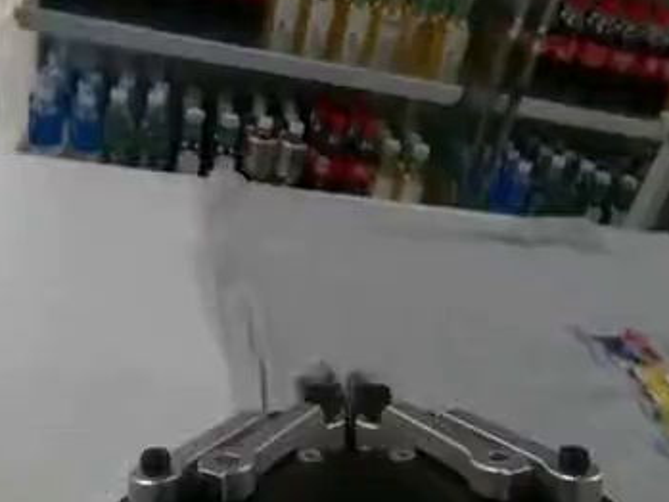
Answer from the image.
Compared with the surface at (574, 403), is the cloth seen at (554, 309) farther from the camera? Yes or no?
Yes
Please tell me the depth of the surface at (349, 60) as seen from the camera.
50.7 in
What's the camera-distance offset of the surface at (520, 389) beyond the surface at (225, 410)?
2.9 in
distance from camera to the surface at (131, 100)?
48.3 in
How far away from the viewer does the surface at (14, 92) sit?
45.9 in
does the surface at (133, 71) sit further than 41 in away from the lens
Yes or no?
Yes
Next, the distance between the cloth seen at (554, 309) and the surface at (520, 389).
4.7 in
